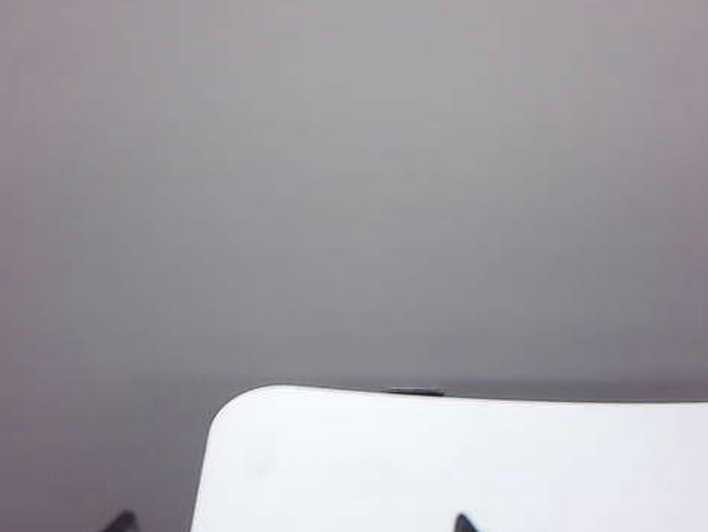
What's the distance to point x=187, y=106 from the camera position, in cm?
71.4
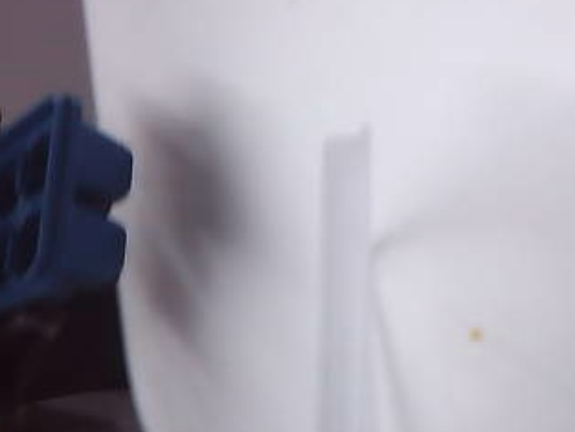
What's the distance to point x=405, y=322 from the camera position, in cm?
21.3
